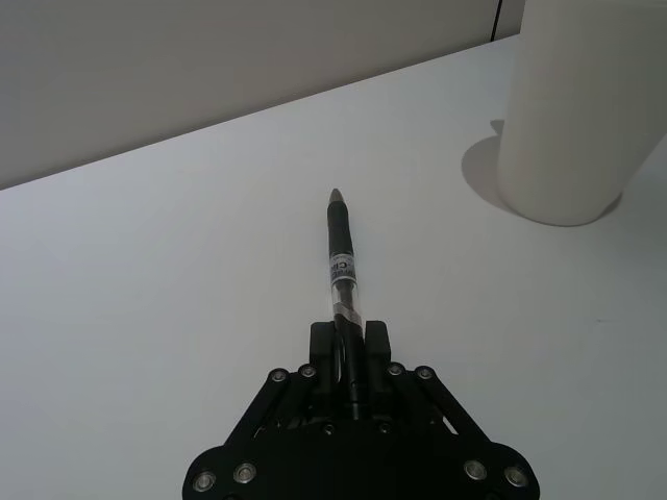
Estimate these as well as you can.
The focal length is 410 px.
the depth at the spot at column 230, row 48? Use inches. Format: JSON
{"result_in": 12.6}
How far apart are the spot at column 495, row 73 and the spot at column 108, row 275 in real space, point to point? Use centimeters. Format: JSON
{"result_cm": 36.4}
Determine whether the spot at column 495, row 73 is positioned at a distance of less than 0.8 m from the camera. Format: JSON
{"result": true}
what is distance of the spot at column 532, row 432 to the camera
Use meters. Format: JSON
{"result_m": 0.165}
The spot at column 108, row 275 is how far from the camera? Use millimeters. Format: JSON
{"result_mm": 238}
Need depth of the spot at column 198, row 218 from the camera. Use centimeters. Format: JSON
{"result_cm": 26.9}
